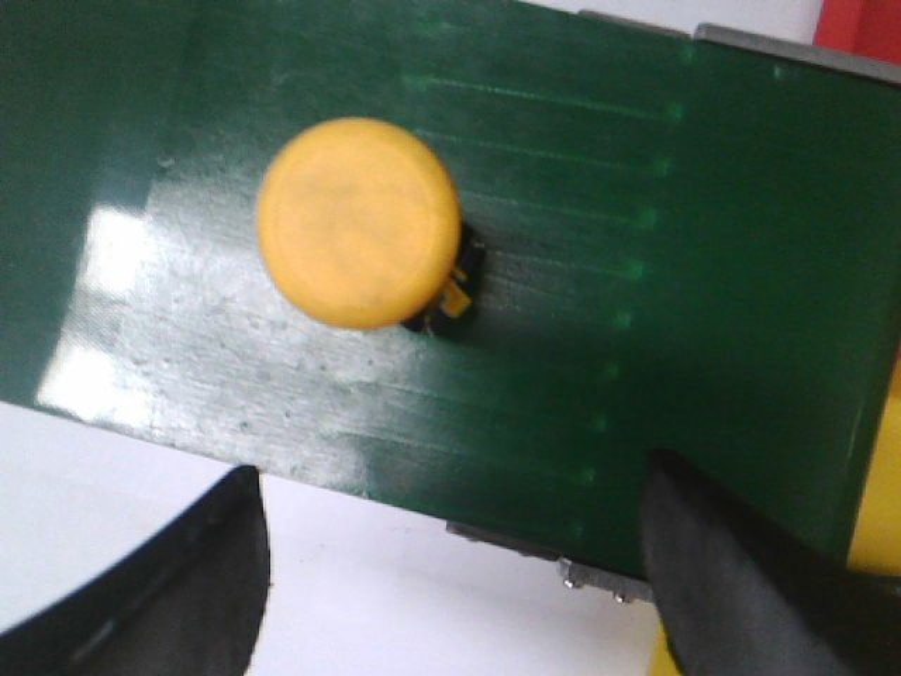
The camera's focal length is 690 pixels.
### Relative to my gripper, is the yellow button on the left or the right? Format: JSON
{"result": "left"}

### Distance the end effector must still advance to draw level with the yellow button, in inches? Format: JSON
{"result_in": 1.2}

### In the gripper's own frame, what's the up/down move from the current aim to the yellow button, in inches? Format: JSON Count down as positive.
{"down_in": -1.8}

